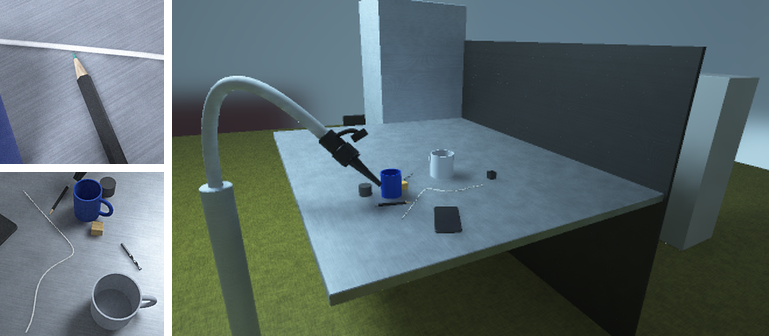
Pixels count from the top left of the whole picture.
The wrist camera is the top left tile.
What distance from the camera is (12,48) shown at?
0.839 feet

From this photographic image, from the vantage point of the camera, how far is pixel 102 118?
0.720 ft

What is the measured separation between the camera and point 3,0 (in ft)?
0.913

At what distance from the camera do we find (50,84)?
241 mm

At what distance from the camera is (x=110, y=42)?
0.259 meters

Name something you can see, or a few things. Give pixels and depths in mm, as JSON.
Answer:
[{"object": "pencil", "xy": [111, 146], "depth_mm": 210}]

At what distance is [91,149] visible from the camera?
0.219 metres
